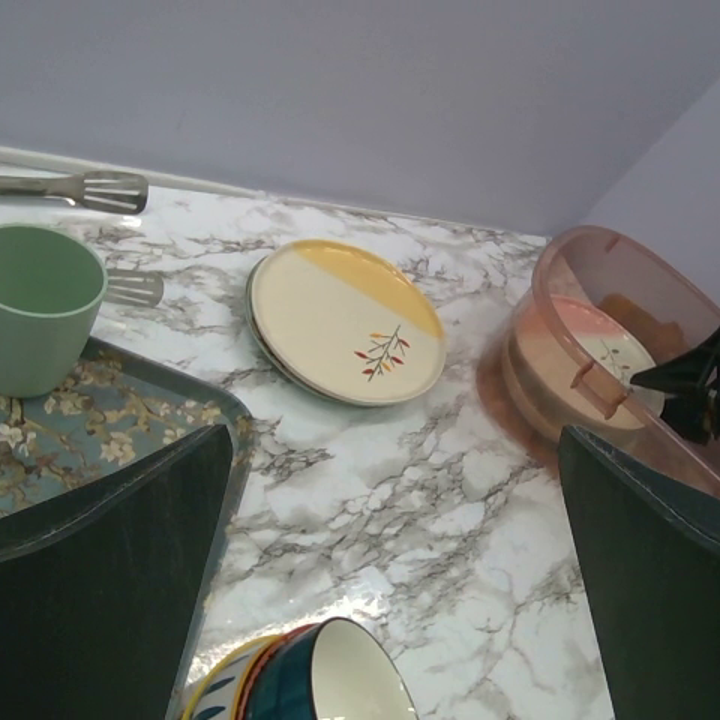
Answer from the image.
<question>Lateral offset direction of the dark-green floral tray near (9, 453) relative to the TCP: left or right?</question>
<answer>left</answer>
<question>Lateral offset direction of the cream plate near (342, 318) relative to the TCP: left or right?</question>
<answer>left</answer>
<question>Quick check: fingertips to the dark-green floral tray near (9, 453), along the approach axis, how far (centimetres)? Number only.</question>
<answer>12.2</answer>
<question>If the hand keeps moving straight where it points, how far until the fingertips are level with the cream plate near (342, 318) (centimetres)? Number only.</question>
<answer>33.1</answer>
